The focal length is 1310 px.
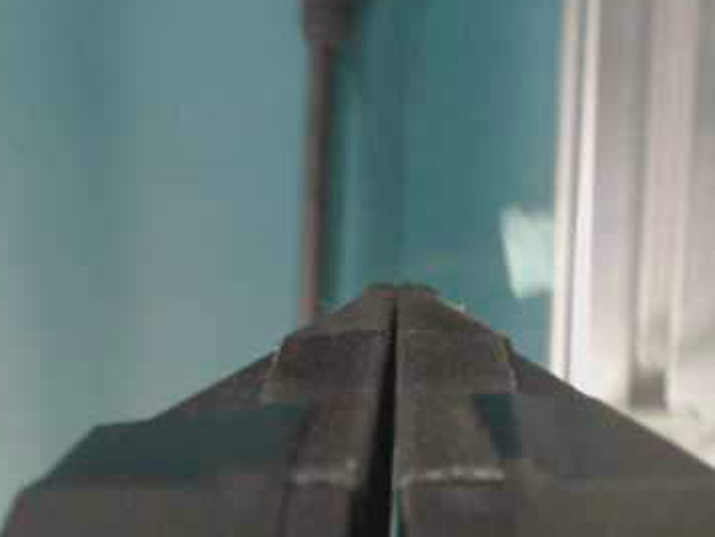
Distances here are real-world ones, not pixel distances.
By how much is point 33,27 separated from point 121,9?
1.7cm

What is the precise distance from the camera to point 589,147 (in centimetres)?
24.0

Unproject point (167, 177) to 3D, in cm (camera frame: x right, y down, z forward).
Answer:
(-3.8, -1.8, 26.7)

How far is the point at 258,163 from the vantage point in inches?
10.48

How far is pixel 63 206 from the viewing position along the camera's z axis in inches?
10.55

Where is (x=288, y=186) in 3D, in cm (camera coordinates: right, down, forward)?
(-1.4, -1.7, 26.8)

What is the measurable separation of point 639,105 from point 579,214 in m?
0.023

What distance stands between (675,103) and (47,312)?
0.439 ft

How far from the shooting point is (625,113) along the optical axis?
23.8 centimetres

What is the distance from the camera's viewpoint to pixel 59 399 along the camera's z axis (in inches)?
11.02

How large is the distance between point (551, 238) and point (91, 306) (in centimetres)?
9.7

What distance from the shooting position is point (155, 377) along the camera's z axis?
279mm

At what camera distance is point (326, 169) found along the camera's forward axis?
0.865ft

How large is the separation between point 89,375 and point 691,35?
0.462ft

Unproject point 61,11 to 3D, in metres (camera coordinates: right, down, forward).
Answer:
(-0.057, -0.050, 0.256)

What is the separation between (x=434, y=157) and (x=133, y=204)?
6.2 centimetres

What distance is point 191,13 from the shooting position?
0.844ft

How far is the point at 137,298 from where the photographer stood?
0.899ft
